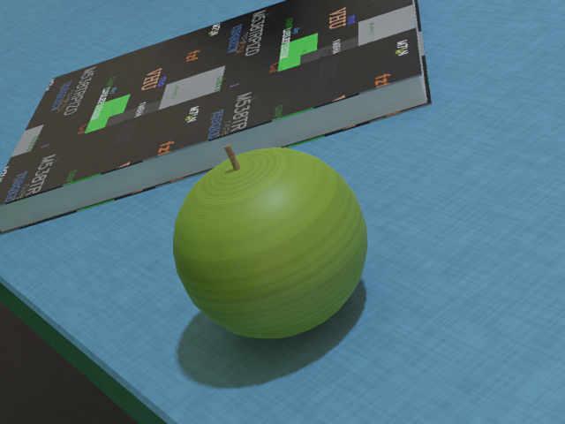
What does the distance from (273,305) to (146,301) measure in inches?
4.32

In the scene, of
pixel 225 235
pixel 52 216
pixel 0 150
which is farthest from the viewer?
pixel 0 150

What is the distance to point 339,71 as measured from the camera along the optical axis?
1.907ft

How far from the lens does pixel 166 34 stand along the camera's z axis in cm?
78.4

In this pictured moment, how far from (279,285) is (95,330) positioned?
125 mm

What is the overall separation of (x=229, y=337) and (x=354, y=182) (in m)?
0.11

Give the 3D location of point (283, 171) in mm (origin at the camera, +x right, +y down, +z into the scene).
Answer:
(0, -14, 407)

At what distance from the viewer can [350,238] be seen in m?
0.41

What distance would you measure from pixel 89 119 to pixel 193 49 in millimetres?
80

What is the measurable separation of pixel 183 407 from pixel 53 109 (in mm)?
315

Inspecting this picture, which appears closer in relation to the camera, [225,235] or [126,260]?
[225,235]

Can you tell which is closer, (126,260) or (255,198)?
(255,198)

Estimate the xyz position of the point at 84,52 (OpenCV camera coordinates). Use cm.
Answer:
(-14.2, -11.4, 81.5)

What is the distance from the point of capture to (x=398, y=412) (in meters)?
0.38

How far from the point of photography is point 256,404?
0.41m

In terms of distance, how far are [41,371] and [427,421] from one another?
1612mm

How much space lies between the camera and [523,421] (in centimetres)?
35.3

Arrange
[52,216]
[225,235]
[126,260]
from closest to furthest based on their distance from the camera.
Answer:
1. [225,235]
2. [126,260]
3. [52,216]

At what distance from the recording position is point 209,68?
2.136 ft

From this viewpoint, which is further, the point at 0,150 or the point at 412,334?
the point at 0,150

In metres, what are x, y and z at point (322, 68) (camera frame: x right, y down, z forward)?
(0.021, -0.075, 0.593)

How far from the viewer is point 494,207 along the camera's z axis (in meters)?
0.46

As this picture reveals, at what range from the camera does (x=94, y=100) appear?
2.215 feet
